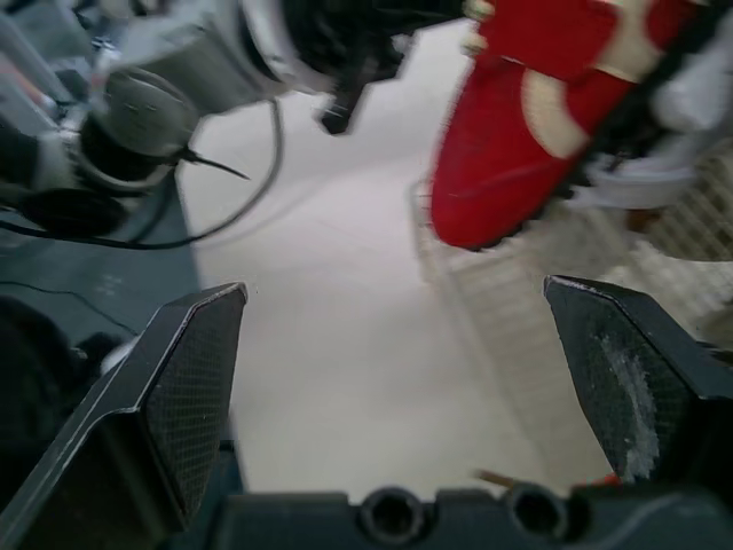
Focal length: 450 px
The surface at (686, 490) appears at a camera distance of 5.0 cm.
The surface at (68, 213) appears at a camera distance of 30.4 cm.
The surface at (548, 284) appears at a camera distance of 10.6 cm.
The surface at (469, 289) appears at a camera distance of 34.8 cm.
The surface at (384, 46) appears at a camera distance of 19.5 cm.
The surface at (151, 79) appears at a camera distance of 22.8 cm.
